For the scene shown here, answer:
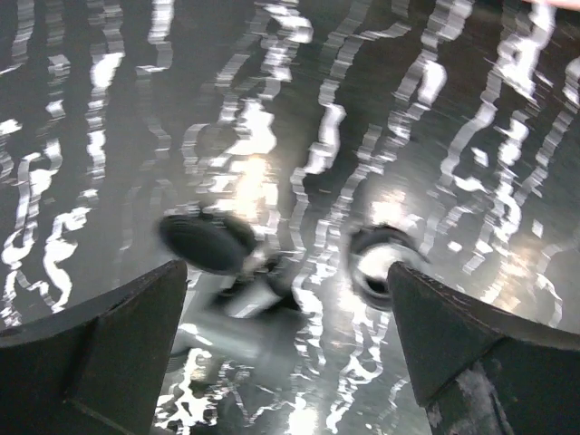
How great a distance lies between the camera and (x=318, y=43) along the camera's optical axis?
24.7cm

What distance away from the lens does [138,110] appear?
0.892ft

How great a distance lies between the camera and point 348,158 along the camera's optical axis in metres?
0.26

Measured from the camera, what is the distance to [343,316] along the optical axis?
0.29 meters

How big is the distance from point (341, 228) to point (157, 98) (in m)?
0.17

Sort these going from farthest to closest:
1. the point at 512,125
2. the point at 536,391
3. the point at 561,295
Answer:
the point at 561,295 → the point at 512,125 → the point at 536,391

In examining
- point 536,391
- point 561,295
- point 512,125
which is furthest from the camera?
point 561,295

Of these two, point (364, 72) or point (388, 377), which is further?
point (388, 377)

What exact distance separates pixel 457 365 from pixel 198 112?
0.24 metres

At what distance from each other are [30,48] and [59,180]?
0.337 ft

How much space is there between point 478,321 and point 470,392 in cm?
1.7

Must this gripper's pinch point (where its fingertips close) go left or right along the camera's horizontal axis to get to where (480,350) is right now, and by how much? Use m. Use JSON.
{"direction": "right", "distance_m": 0.044}

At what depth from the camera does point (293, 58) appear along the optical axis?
251 millimetres

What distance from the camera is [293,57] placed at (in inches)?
9.89

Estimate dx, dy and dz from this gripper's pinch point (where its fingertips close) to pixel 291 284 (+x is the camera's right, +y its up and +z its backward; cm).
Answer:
(0.2, -3.2, -13.9)

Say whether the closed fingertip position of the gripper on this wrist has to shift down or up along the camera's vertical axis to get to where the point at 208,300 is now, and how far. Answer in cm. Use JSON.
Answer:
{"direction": "down", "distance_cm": 3.7}

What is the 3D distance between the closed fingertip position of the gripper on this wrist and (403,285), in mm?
48

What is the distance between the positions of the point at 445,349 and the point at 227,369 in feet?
0.84

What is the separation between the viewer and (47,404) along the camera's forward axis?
0.07 m

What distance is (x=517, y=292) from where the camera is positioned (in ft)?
0.88

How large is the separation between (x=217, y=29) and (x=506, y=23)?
197 millimetres

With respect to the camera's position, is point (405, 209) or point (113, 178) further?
point (113, 178)

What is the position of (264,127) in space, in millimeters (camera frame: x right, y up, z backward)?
(-20, 70, -264)

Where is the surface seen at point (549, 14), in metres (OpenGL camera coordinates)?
(0.168, 0.135, -0.228)

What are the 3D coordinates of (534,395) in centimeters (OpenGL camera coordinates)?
(4.3, -3.1, -6.1)

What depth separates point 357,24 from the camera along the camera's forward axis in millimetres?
242

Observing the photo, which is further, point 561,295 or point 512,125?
point 561,295
